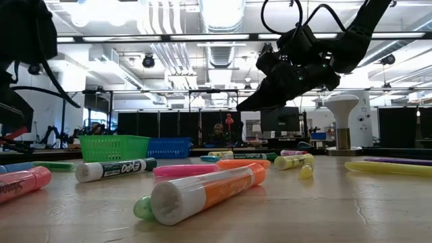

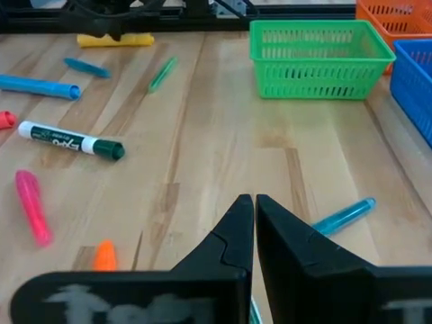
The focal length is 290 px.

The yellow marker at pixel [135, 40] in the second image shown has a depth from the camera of 474 millimeters.
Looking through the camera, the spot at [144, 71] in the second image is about 415 millimeters away.
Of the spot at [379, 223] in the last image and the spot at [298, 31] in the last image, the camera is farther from the spot at [298, 31] in the last image.
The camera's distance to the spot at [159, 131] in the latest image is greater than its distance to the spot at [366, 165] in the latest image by 53 millimeters.
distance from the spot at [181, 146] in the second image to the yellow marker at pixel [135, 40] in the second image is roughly 267 millimeters
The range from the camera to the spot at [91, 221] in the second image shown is 240 millimeters.
